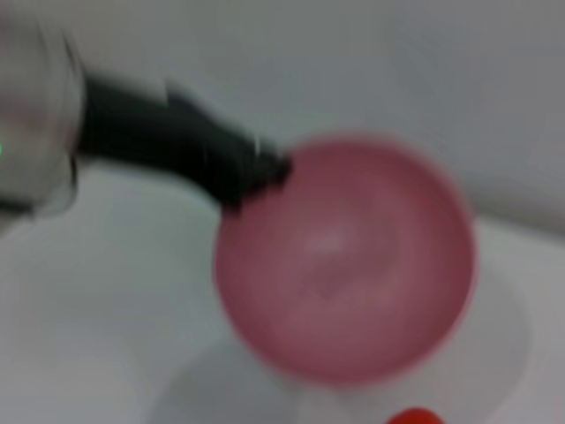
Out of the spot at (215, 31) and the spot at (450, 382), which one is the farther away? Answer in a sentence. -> The spot at (215, 31) is the farther one.
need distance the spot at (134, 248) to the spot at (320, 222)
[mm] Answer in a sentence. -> I get 270 mm.
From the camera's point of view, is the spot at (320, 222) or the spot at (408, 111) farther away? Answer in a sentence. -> I'd go with the spot at (408, 111).
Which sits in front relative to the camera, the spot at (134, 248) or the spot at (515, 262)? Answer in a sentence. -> It looks like the spot at (515, 262) is nearer.
